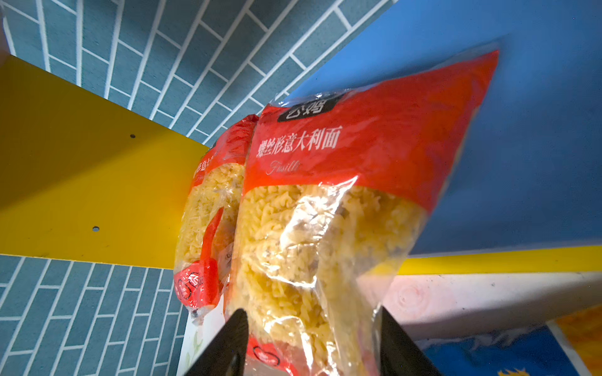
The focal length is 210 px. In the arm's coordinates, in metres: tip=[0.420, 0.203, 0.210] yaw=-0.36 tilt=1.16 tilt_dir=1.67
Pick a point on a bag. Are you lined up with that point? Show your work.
Bag: at (203, 249)
Spot straight below the gripper: (439, 316)
Offset right in the image ≈ -0.117 m
Offset up in the image ≈ 0.050 m
Image right, in the arm's axes = (cos(yaw), sin(yaw)) = (cos(-0.36), sin(-0.36)) = (0.936, -0.352)
Image up, in the arm's axes = (-sin(yaw), cos(yaw)) = (0.352, 0.936)
Move = offset right * image right + offset up * image up = -0.117 * (0.936, -0.352) + 0.050 * (0.352, 0.936) = (-0.092, 0.088) m
Target = tip + move = (0.420, 0.203) + (-0.092, 0.088) = (0.328, 0.291) m
Distance to move = sqrt((-0.092)^2 + 0.088^2) = 0.127 m
Lined up (within 0.02 m)? 0.127 >= 0.02, so no
